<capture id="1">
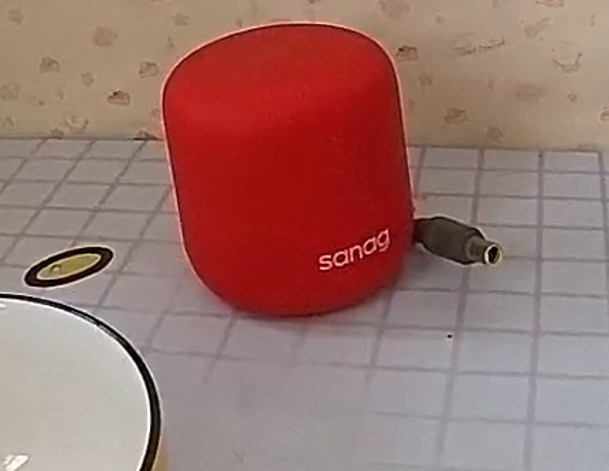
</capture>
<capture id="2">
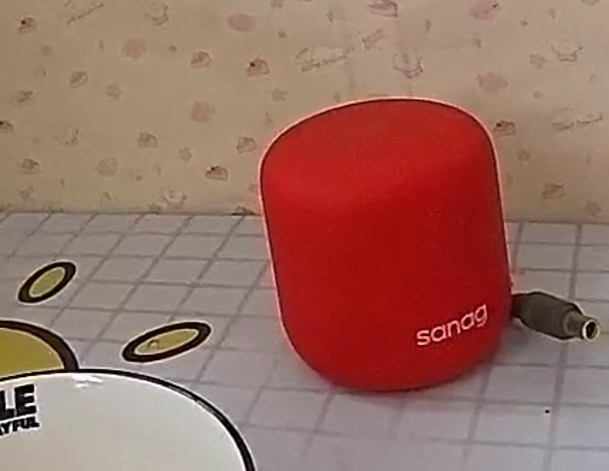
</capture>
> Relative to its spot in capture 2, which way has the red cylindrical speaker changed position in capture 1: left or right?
Left.
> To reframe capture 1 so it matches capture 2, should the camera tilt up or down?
Up.
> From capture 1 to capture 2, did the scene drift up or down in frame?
Down.
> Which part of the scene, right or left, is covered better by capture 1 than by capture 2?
Right.
